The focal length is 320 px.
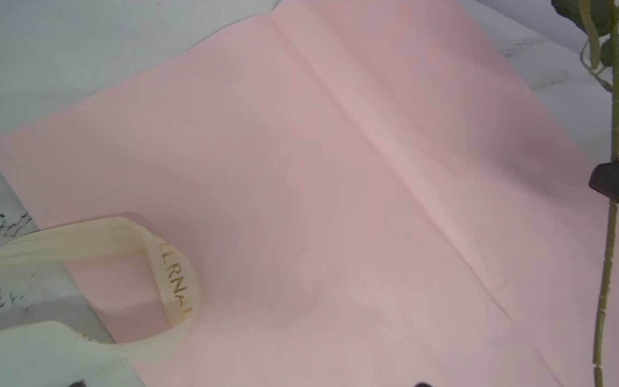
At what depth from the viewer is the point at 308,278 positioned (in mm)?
245

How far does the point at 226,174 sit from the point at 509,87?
1.249ft

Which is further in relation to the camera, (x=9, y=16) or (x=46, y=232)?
(x=9, y=16)

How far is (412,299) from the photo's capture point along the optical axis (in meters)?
0.279

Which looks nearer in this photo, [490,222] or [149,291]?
[149,291]

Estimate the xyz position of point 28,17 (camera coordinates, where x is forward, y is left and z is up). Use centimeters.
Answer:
(22.0, 21.5, 12.7)

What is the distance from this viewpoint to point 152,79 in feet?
0.808

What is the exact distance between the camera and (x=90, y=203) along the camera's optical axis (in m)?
0.194

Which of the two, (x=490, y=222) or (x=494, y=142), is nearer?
(x=490, y=222)

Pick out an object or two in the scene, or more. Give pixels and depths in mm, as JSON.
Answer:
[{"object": "ribbon", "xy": [173, 286], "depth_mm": 198}]

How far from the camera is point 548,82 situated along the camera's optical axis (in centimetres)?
49.2

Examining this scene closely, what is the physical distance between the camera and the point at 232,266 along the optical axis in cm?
22.2

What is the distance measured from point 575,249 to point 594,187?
15.8 centimetres

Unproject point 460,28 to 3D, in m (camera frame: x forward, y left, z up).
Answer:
(0.450, -0.180, 0.187)

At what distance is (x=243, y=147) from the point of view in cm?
26.0

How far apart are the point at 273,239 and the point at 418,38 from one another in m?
0.298

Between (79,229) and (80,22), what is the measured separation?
161 millimetres

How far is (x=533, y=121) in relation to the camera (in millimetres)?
446
